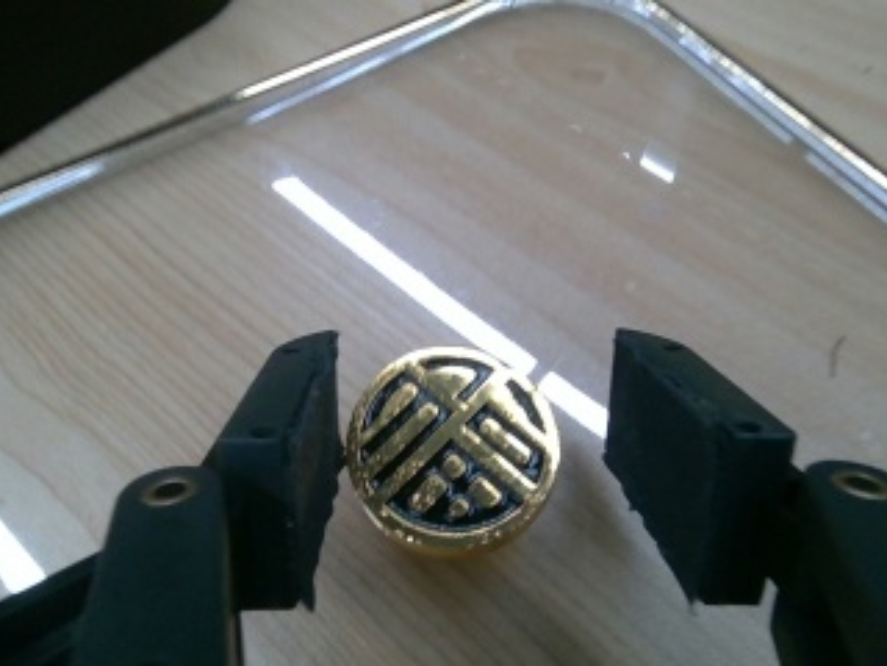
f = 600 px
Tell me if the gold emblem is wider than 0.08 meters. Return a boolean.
false

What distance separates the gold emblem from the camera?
The gold emblem lies at roughly 0.094 meters from the camera.

